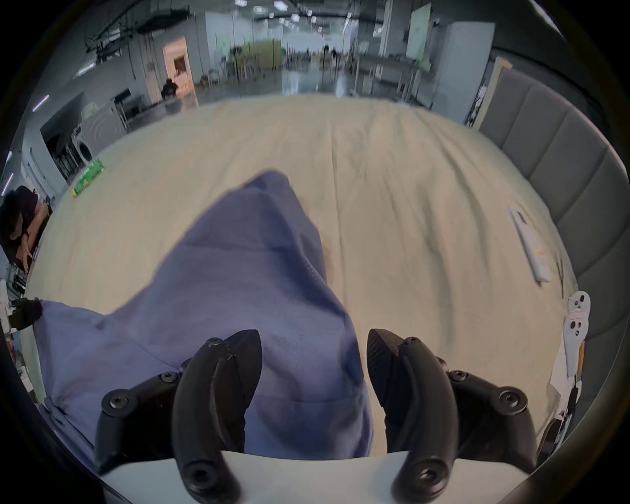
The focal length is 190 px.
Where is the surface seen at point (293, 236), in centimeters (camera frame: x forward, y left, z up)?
(19.7, 2.3, 1.6)

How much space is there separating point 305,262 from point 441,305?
0.132 metres

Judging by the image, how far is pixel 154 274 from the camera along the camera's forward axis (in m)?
0.136

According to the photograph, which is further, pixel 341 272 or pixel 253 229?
pixel 253 229

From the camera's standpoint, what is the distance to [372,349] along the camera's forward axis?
0.127 meters

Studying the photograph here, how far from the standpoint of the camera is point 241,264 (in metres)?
0.193

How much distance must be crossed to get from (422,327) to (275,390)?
0.135 meters

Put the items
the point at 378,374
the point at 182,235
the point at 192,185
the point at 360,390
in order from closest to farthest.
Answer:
the point at 378,374 → the point at 360,390 → the point at 182,235 → the point at 192,185

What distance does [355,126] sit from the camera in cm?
29.8

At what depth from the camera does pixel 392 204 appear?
0.187 meters

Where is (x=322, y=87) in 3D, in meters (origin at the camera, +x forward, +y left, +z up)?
(2.456, -0.120, 2.921)

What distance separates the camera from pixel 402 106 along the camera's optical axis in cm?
44.9

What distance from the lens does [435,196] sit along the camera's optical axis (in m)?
0.199

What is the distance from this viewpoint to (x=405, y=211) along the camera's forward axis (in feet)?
0.599

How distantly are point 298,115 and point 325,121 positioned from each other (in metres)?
0.065

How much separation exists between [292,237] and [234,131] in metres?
0.265

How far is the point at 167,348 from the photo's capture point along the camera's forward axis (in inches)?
5.63

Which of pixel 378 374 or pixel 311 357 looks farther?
pixel 311 357

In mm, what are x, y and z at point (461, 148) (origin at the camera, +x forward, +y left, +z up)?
(304, -344, 243)

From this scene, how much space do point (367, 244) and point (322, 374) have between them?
0.121 m

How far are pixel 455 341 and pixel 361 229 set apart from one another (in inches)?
5.15

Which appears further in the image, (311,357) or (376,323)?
(311,357)

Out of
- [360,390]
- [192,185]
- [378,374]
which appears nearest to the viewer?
[378,374]
